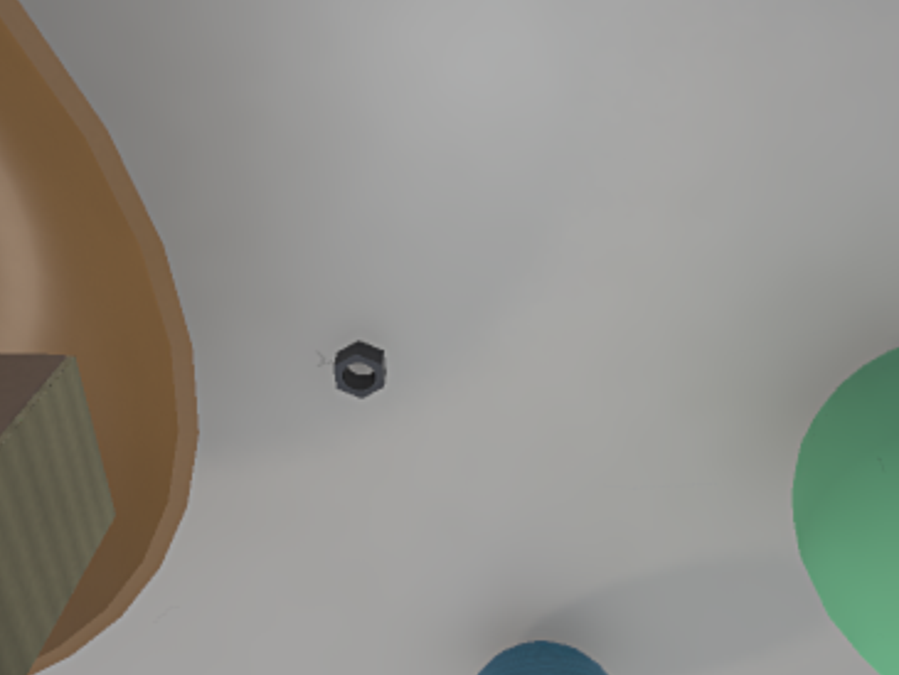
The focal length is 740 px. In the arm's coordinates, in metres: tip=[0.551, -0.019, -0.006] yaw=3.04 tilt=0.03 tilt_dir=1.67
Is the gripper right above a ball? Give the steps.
Ball: at (895, 513)
Spot straight below the gripper: (507, 228)
Error right in the image ≈ 0.057 m
Error up in the image ≈ -0.024 m
Image right, in the arm's axes = (cos(yaw), sin(yaw)) = (cos(3.04), sin(3.04)) = (-0.995, 0.101)
Image up, in the arm's axes = (-sin(yaw), cos(yaw)) = (-0.101, -0.995)
Move = error right × image right + error up × image up = 0.057 × (-0.995, 0.101) + (-0.024) × (-0.101, -0.995) = (-0.054, 0.030) m
Goal = tip + move = (0.551, -0.019) + (-0.054, 0.030) = (0.497, 0.011) m
Distance to move = √((-0.054)² + 0.030²) = 0.062 m
Lined up (within 0.02 m)? 0.062 ≥ 0.02, so no
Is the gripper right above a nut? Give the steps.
Nut: at (353, 380)
Spot straight below the gripper: (507, 228)
Error right in the image ≈ -0.030 m
Error up in the image ≈ -0.033 m
Image right, in the arm's axes = (cos(yaw), sin(yaw)) = (cos(3.04), sin(3.04)) = (-0.995, 0.101)
Image up, in the arm's axes = (-sin(yaw), cos(yaw)) = (-0.101, -0.995)
Move = error right × image right + error up × image up = -0.030 × (-0.995, 0.101) + (-0.033) × (-0.101, -0.995) = (0.033, 0.030) m
Goal = tip + move = (0.551, -0.019) + (0.033, 0.030) = (0.584, 0.011) m
Distance to move = √(0.033² + 0.030²) = 0.045 m
Lined up (within 0.02 m)? 0.045 ≥ 0.02, so no
